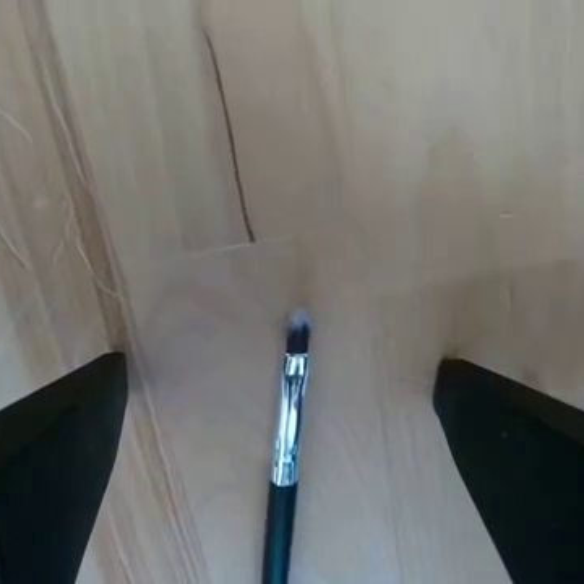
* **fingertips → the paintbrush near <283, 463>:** 1.8 cm
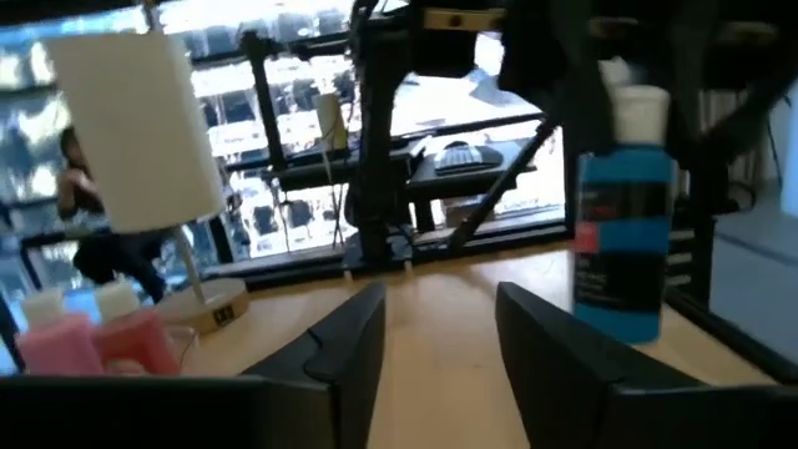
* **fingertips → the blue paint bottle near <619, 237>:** 10.6 cm
